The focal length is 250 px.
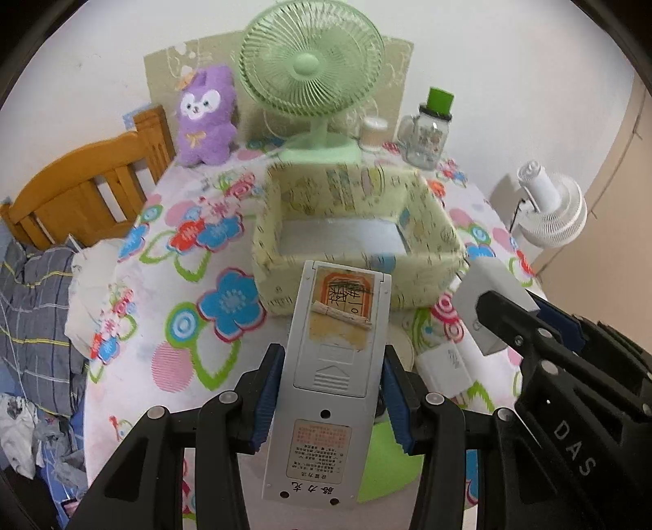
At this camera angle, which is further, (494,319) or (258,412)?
(494,319)

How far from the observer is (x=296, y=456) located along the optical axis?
0.280 feet

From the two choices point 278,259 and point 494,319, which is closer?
point 494,319

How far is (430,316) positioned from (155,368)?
0.330 m

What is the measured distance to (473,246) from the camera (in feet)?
1.190

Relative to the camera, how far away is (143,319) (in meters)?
0.250

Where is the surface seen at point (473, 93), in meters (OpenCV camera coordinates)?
(0.380, -0.506, 0.429)

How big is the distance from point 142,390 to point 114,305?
5.32 inches

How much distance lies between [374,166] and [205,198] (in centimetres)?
28.7

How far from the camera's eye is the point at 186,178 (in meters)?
0.415

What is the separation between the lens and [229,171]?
427 mm

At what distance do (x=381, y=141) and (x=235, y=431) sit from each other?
584 millimetres

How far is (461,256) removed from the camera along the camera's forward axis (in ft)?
0.692

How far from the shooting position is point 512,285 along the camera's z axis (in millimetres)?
123

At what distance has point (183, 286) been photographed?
281mm

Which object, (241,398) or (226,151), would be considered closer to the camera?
(241,398)

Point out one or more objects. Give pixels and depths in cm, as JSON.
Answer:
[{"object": "grey remote control", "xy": [326, 367], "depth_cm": 10.3}]

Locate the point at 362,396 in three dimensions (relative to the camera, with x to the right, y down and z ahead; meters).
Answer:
(0.014, 0.047, 0.099)
